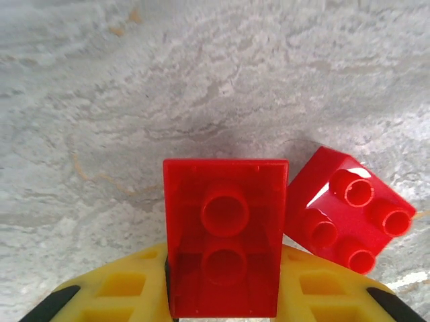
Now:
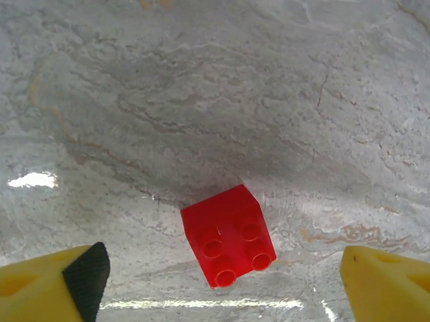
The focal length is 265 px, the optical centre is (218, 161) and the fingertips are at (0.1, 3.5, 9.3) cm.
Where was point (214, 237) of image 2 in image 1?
[318, 220]
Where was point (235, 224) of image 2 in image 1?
[335, 194]
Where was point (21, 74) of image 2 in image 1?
[63, 159]
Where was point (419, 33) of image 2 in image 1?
out of view
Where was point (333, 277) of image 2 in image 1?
out of view
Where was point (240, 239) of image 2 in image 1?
[351, 209]
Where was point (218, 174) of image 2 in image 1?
[287, 150]
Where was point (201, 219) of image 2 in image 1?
[293, 208]
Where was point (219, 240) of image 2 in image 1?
[325, 221]
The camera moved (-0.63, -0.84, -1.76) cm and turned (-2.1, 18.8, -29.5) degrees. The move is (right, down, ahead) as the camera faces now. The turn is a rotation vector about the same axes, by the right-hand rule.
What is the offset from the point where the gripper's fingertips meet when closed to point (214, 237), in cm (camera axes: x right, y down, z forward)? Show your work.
In image 1: (318, 220)
Lens distortion: small
Without the rotation = (318, 220) rotated by (2.1, -18.8, 29.5) degrees = (193, 226)
Disparity in x = 193 - 214 = -21 px
Pixels from centre = 193 - 218 = -25 px
Depth = (focal length · move right - pixels from centre · move ahead) / disparity = (265 · (-0.63) - (-25) · (-1.76)) / (-21) = (-166.95 - 44) / (-21) = -210.95 / (-21) = 10.0 cm
Right of the camera = (x - centre x) · depth / focal length = (214 - 218) · 10.0 / 265 = -0.2 cm
Down from the camera = (y - centre y) · depth / focal length = (237 - 161) · 10.0 / 265 = 2.9 cm
Offset = (right, down, depth) - fingertips = (-0.2, 2.9, 10.0) - (0.1, 3.5, 9.3) = (-0.3, -0.6, 0.7) cm
Between the fingers? maybe
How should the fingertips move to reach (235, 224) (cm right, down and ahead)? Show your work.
In image 1: (335, 194)
Lens distortion: small
Without the rotation = (335, 194) rotated by (2.1, -18.8, 29.5) degrees = (218, 211)
Disparity in x = 218 - 235 = -17 px
Pixels from centre = 218 - 218 = 0 px
Depth = (focal length · move right - pixels from centre · move ahead) / disparity = (265 · (-0.63) - 0 · (-1.76)) / (-17) = (-166.95 - 0) / (-17) = -166.95 / (-17) = 9.8 cm
Right of the camera = (x - centre x) · depth / focal length = (235 - 218) · 9.8 / 265 = 0.6 cm
Down from the camera = (y - centre y) · depth / focal length = (224 - 161) · 9.8 / 265 = 2.3 cm
Offset = (right, down, depth) - fingertips = (0.6, 2.3, 9.8) - (0.1, 3.5, 9.3) = (0.5, -1.2, 0.5) cm
Between the fingers? maybe
